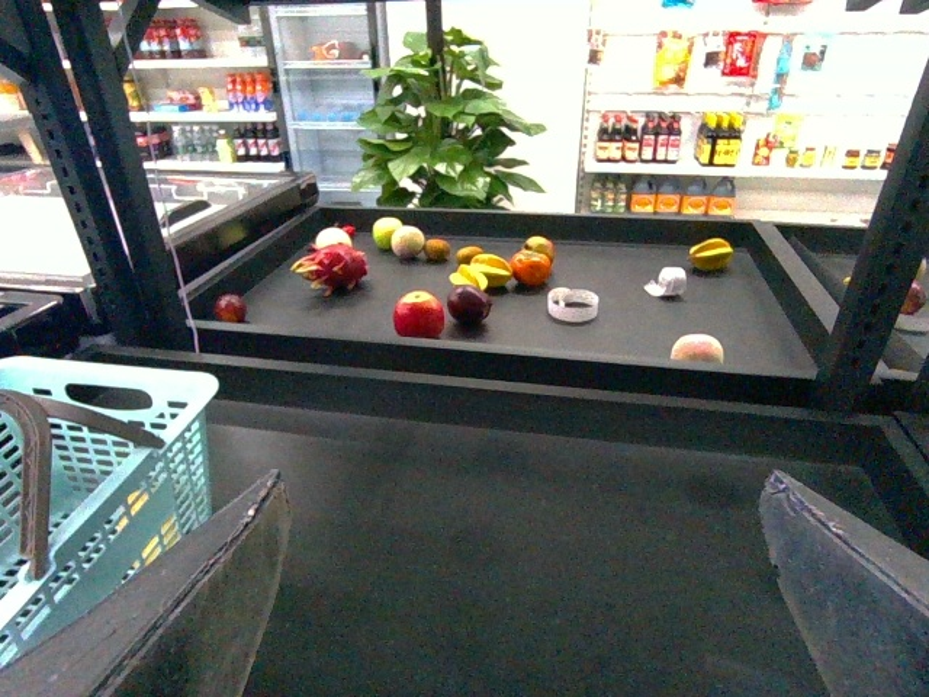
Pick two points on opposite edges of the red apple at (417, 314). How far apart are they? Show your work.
Physical size ≈ 8.7 cm
Edge pixels: (394, 314), (443, 314)
Size in pixels = 443 - 394 = 49 px
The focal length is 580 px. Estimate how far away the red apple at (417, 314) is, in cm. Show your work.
Depth = focal length × physical size / size in pixels = 580 × 8.7 / 49 = 103.0 cm
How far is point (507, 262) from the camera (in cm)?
133.6
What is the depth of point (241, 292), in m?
1.203
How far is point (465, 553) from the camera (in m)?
0.638
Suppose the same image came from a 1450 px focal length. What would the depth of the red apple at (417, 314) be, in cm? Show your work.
Depth = focal length × physical size / size in pixels = 1450 × 8.7 / 49 = 257.4 cm
